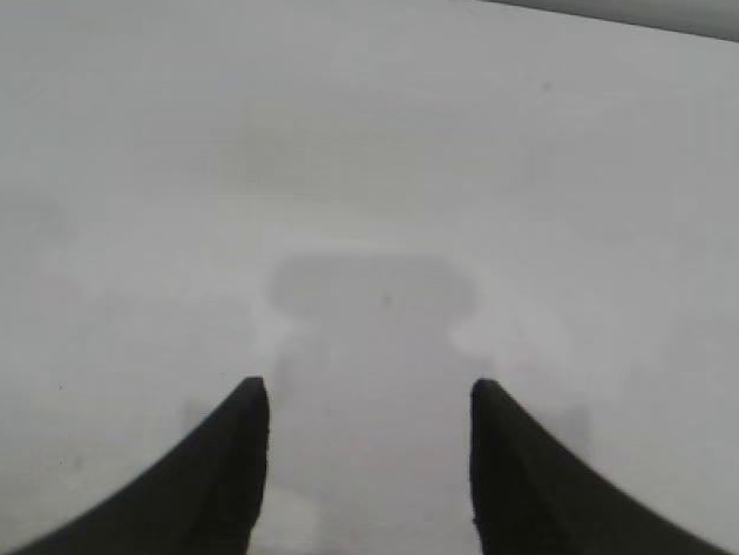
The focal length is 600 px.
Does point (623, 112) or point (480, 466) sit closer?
point (480, 466)

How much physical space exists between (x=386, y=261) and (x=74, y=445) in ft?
0.444

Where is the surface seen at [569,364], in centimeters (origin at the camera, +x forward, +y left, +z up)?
(22.5, -7.4, -3.2)

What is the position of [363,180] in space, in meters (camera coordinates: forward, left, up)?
(0.233, 0.003, 0.038)

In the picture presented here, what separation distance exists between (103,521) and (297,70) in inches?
7.83

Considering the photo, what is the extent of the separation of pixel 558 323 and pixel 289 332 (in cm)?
10.2

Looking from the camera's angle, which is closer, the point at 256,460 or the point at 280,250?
the point at 256,460

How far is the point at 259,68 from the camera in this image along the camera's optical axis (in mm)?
238

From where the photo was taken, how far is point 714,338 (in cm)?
22.4

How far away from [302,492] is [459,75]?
170 millimetres

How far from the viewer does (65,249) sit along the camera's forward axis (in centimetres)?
23.4

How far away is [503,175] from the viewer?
231mm

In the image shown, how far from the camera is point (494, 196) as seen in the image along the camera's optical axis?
231 millimetres

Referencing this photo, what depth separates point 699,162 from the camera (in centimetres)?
23.0

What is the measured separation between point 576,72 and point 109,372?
0.701 feet

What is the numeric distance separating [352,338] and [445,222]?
0.057m

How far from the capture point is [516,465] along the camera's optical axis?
0.303ft

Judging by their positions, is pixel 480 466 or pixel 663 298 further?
pixel 663 298

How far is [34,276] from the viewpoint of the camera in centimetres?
23.4

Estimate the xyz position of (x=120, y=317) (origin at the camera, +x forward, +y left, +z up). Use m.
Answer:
(0.231, 0.095, -0.015)

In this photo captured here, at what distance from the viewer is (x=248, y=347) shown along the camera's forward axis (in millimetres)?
229
